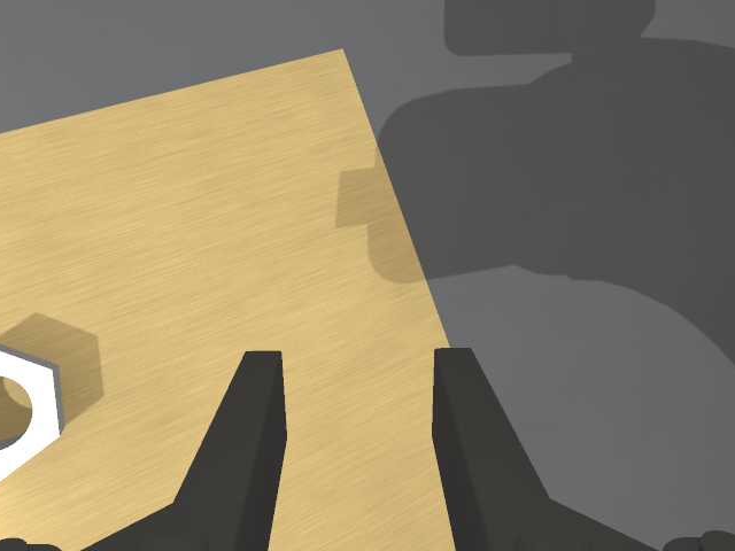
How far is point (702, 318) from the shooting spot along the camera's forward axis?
0.280 metres

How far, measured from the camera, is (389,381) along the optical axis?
0.722 ft

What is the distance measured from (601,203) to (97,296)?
0.203 meters

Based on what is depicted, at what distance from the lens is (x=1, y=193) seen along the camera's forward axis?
6.95 inches

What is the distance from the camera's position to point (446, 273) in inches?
9.13

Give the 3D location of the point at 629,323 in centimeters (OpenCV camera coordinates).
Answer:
(11.3, 2.1, 26.4)

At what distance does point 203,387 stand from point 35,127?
0.096 metres

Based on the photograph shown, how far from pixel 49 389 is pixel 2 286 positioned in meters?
0.037

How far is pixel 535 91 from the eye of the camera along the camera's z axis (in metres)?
0.253

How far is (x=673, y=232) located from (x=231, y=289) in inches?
7.86

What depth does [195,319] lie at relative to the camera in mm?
196

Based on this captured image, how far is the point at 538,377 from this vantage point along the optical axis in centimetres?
24.5

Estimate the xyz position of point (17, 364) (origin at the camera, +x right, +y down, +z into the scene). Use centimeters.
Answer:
(-9.5, 2.4, 16.1)

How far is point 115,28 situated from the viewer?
19.2 cm

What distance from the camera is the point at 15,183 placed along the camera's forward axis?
0.178 meters

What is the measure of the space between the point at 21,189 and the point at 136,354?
0.060 metres

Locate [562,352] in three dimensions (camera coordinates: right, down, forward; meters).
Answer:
(0.079, 0.032, 0.250)
